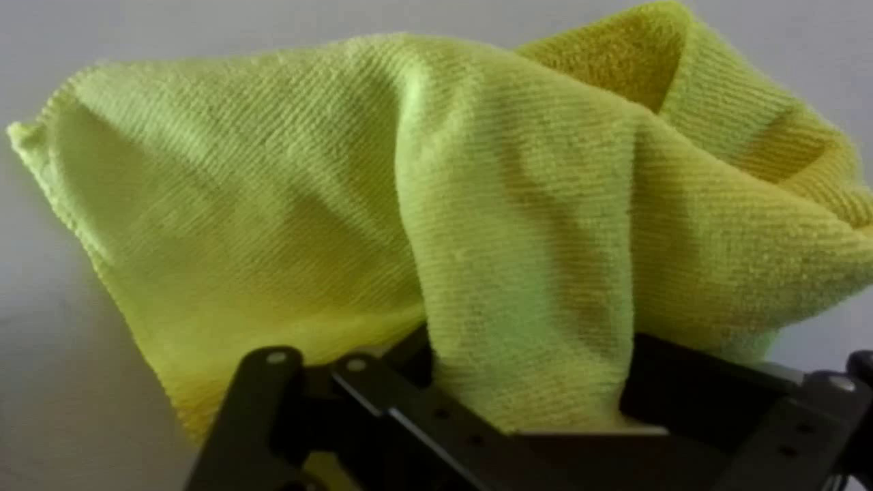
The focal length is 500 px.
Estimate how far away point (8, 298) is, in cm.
17.4
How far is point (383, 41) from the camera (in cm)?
11.9
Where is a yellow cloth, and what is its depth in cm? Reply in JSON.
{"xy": [577, 189], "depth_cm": 11.2}
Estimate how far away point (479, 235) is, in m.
0.113
